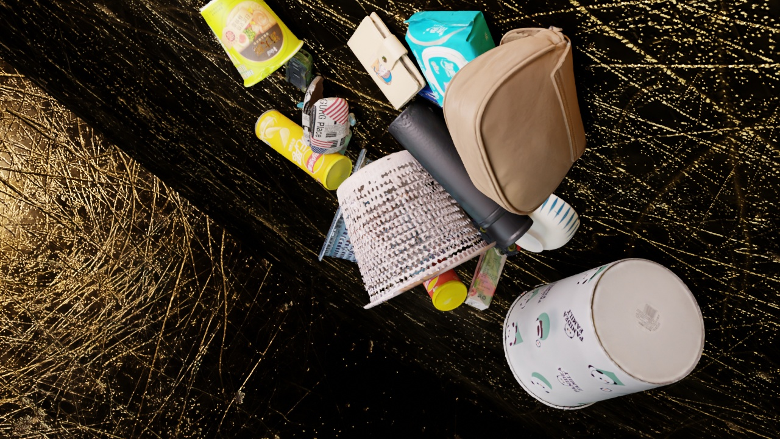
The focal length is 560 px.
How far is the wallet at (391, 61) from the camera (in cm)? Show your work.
Edges: (359, 23), (413, 96)
Real span across the view: about 12.0 cm
Apparent span = sqrt((413 - 359)^2 + (96 - 23)^2) = 91 px
Depth = focal length * real span / apparent span = 560 * 12.0 / 91 = 73.8 cm
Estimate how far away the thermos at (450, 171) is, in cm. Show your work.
Edges: (403, 110), (521, 236)
Real span across the view: about 25.3 cm
Apparent span = sqrt((521 - 403)^2 + (236 - 110)^2) = 173 px
Depth = focal length * real span / apparent span = 560 * 25.3 / 173 = 81.9 cm
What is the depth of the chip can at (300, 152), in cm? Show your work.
Edges: (260, 115), (345, 179)
Real span across the view: about 20.7 cm
Apparent span = sqrt((345 - 260)^2 + (179 - 115)^2) = 106 px
Depth = focal length * real span / apparent span = 560 * 20.7 / 106 = 109.4 cm
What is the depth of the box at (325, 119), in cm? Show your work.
Edges: (320, 75), (320, 153)
Real span across the view: about 13.4 cm
Apparent span = 153 - 75 = 78 px
Depth = focal length * real span / apparent span = 560 * 13.4 / 78 = 96.2 cm
